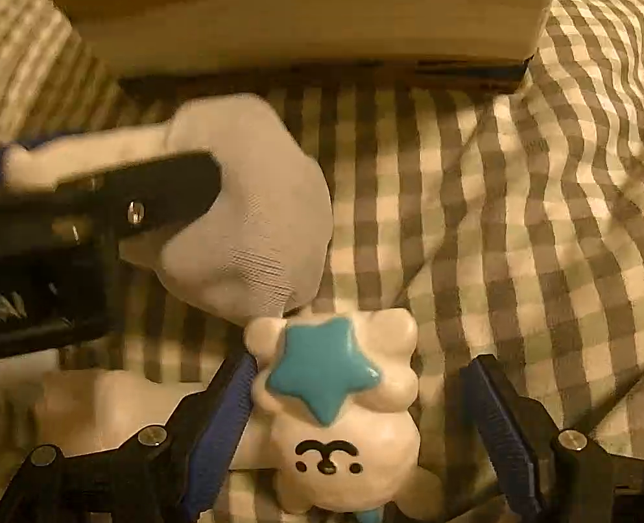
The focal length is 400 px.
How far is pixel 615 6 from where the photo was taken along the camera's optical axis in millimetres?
165

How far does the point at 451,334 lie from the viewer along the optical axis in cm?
11.5

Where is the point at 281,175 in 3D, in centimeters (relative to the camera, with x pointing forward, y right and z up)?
(11.7, -1.2, 2.5)

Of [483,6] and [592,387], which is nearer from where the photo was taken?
[592,387]

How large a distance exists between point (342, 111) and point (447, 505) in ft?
0.530

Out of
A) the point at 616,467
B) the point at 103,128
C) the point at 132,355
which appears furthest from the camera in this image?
the point at 103,128

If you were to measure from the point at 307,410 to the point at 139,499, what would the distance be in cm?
5.3

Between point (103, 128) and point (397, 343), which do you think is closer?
point (397, 343)

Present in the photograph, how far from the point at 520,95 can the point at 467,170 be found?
2.12 inches

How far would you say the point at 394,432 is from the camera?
9.9cm

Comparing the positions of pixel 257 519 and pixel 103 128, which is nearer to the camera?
pixel 257 519

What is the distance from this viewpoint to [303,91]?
0.182m

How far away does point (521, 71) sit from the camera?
14.6 cm

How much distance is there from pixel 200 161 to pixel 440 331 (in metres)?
0.085

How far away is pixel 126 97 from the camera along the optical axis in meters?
0.200

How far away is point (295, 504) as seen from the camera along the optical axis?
0.109 meters

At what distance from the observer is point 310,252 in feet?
0.412

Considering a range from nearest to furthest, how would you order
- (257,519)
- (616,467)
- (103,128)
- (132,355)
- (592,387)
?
(616,467) < (592,387) < (257,519) < (132,355) < (103,128)

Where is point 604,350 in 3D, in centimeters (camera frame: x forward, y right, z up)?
(9.3, 8.0, -2.6)

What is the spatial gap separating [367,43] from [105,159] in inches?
4.25

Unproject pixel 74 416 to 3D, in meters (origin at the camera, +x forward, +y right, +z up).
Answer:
(0.113, -0.087, -0.054)

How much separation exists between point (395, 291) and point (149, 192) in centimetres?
9.0

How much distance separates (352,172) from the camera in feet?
0.529
